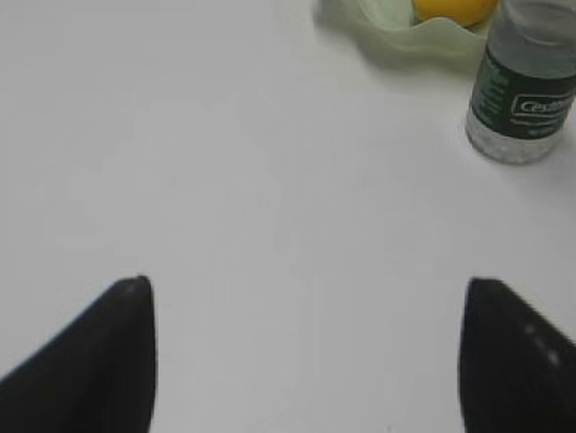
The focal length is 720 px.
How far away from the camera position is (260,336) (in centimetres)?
39.1

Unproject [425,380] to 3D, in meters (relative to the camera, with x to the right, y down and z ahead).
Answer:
(0.070, 0.083, 0.380)

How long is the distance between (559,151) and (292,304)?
21.3cm

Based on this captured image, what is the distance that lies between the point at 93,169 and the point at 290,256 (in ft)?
0.460

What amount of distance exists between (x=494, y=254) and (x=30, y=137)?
30.2cm

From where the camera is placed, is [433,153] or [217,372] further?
[433,153]

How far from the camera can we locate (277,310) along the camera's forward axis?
401 millimetres

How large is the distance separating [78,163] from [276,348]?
178 mm

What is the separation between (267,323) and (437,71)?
9.42 inches

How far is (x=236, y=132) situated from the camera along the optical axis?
47.9 centimetres

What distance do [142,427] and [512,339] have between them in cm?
5.7

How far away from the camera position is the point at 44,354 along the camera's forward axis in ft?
0.310

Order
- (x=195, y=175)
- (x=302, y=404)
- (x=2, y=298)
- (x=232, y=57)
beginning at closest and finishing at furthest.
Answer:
(x=302, y=404) → (x=2, y=298) → (x=195, y=175) → (x=232, y=57)

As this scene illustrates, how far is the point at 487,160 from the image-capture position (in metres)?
0.471

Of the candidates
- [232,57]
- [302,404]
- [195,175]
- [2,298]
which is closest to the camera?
[302,404]

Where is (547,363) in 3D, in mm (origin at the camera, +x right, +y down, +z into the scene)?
(32, 18, 92)

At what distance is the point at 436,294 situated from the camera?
1.346 ft

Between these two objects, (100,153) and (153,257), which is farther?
(100,153)

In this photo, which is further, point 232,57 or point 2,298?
point 232,57

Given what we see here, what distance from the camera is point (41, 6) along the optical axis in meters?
0.555

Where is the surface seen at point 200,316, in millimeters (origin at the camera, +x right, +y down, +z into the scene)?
(-47, 53, 397)

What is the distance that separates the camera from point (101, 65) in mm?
516

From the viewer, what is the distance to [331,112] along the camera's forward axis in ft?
1.618
